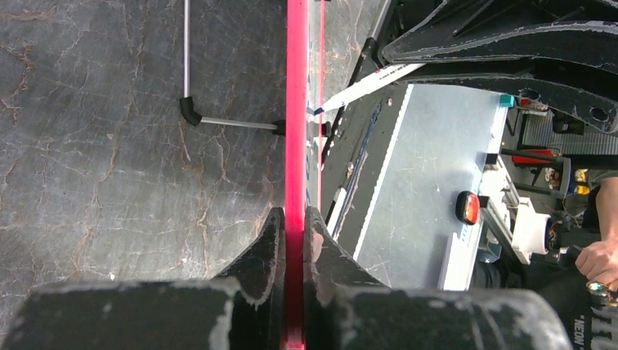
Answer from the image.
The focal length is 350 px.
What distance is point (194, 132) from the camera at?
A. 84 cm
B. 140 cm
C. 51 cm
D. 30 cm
D
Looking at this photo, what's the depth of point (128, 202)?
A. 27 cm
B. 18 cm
A
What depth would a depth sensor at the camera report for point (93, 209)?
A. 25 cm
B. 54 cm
A
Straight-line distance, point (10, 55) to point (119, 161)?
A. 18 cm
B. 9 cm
B
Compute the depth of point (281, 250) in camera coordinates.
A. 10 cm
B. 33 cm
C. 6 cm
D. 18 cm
A
